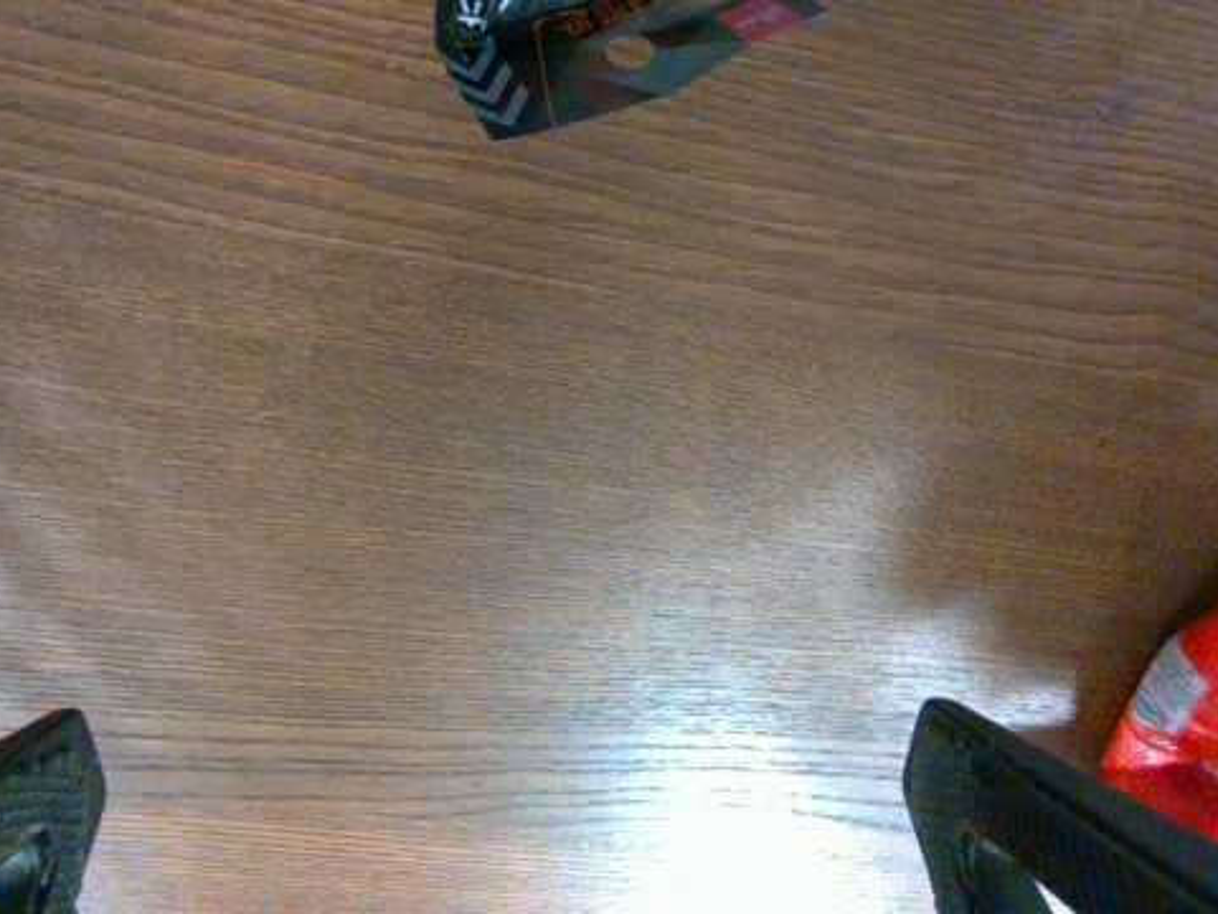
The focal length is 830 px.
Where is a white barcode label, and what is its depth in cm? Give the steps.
Position in the image: (1171, 696)
Endpoints: (1148, 727), (1189, 660)
Size in pixels = sqrt((1189 - 1148)^2 + (727 - 660)^2) = 79 px
True size ≈ 2.4 cm
Distance from the camera = focal length * true size / size in pixels = 830 * 2.4 / 79 = 25.2 cm
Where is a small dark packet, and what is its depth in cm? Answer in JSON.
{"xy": [539, 77], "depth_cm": 17.1}
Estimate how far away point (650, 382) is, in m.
0.219
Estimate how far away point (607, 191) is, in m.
0.203
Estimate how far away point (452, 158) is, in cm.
19.7
